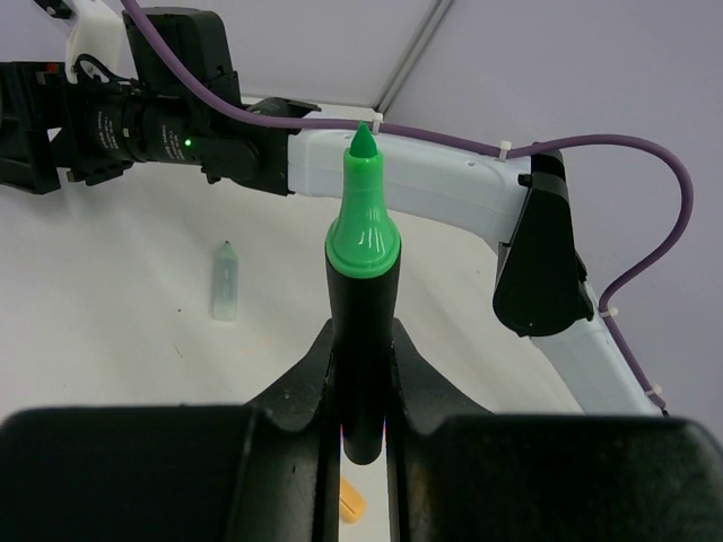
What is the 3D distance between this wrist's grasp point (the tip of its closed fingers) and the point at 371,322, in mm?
51

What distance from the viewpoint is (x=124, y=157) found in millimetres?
378

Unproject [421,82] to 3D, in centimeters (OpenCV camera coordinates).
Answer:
(11.1, -39.3, 91.4)

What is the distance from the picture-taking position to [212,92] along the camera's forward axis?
33.6 cm

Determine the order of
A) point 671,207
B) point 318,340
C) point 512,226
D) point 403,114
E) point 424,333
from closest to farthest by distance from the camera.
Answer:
point 318,340
point 512,226
point 424,333
point 671,207
point 403,114

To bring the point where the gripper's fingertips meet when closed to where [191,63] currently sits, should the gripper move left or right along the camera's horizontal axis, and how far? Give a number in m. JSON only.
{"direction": "left", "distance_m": 0.128}

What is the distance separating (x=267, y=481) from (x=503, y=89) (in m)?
0.87

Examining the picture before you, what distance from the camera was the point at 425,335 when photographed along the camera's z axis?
57.6 centimetres

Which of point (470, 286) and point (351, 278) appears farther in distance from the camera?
point (470, 286)

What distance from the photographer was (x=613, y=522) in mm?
29

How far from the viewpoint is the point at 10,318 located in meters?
0.35

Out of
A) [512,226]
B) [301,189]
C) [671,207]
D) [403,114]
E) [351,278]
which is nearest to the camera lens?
[351,278]

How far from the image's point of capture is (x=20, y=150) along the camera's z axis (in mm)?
357

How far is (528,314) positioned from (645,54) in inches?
21.55

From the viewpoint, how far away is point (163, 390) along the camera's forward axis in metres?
0.37

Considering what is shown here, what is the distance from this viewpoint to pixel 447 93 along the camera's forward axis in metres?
0.88

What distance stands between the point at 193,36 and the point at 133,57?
55 mm

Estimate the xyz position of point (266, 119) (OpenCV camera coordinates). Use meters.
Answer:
(-0.075, -0.112, 0.323)

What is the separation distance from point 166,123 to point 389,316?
12.87 inches

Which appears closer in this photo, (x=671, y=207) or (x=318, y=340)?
(x=318, y=340)

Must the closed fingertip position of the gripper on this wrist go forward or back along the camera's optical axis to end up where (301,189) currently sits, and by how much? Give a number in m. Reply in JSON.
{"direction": "forward", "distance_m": 0.199}

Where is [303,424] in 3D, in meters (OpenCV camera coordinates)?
(-0.010, 0.023, 0.068)

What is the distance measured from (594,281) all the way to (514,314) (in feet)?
1.63

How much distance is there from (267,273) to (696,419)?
0.70 meters

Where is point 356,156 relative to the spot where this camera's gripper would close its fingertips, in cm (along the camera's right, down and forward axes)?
(-0.1, -4.1, -6.4)

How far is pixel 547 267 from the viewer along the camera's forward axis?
31.3 centimetres

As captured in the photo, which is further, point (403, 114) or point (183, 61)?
point (403, 114)
